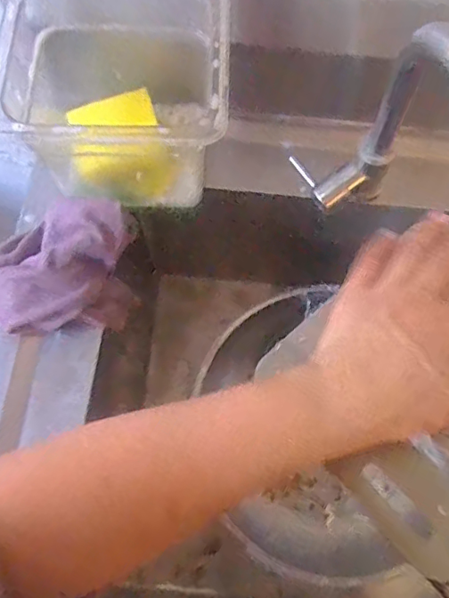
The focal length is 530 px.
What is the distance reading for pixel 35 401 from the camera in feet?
1.50

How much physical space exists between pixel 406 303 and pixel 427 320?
1.7 centimetres

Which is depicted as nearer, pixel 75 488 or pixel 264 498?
pixel 75 488

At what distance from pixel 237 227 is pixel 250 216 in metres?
0.03

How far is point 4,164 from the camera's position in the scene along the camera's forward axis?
2.707ft

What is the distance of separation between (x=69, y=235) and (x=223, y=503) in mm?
279

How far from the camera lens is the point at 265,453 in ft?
0.90

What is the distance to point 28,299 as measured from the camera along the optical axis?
17.65 inches

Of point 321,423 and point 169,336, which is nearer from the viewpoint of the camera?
point 321,423

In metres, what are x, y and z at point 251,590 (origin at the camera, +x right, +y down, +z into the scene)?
(0.031, 0.331, 0.594)

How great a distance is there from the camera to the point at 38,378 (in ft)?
1.50

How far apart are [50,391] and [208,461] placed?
238 millimetres

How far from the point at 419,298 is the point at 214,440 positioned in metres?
0.15

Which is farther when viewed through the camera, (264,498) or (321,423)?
(264,498)

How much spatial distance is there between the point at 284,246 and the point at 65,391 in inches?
11.08

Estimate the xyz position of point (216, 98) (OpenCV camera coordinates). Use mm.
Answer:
(-6, -143, 380)

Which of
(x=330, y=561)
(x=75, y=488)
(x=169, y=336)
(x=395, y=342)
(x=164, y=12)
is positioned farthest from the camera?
(x=169, y=336)

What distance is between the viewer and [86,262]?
1.498 feet

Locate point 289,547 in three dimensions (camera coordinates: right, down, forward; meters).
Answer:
(0.076, 0.287, 0.604)

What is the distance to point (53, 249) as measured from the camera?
1.487 feet

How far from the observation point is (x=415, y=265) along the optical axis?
1.085ft

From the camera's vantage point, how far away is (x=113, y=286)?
0.49 metres

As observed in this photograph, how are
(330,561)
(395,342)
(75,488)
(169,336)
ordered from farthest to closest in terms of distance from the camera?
(169,336)
(330,561)
(395,342)
(75,488)
